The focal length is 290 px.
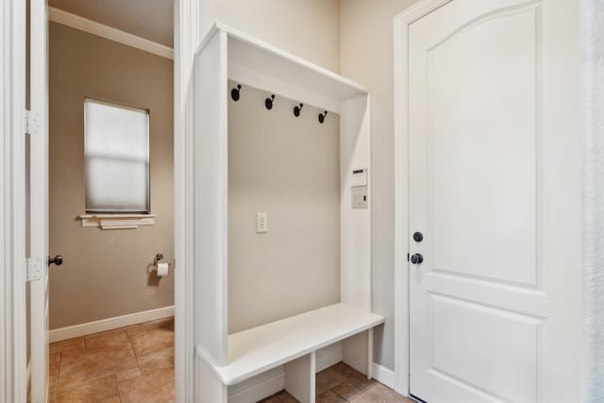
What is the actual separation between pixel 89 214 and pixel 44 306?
5.78 ft

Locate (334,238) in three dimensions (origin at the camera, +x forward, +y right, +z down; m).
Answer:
(2.21, 0.25, 0.28)

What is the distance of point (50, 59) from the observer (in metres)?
2.58

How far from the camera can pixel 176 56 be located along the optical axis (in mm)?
1581

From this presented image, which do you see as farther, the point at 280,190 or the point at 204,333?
the point at 280,190

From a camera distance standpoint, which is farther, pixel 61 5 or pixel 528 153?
pixel 61 5

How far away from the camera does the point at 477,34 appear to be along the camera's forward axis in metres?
1.52

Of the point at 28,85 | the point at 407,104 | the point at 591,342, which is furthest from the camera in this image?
the point at 407,104

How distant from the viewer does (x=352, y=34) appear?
2.18m

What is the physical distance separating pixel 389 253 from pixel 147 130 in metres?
2.77

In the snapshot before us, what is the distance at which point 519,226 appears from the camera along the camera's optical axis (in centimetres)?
138

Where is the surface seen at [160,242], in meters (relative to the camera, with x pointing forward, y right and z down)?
(3.19, -1.54, 0.44)

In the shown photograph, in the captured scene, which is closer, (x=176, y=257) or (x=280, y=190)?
(x=176, y=257)

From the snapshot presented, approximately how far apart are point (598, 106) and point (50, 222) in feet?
11.4

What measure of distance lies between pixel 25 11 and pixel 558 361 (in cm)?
266

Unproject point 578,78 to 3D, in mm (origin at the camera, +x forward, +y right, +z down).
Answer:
(1228, 1160, -515)

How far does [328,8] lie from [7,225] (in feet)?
7.58

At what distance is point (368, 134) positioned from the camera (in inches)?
80.3

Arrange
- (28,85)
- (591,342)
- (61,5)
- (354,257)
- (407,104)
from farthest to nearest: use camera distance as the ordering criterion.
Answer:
(61,5), (354,257), (407,104), (28,85), (591,342)

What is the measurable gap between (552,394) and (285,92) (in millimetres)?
2077

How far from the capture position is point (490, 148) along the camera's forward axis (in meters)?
1.48

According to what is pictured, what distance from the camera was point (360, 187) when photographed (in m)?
2.10

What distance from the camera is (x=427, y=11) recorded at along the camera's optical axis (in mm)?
1707
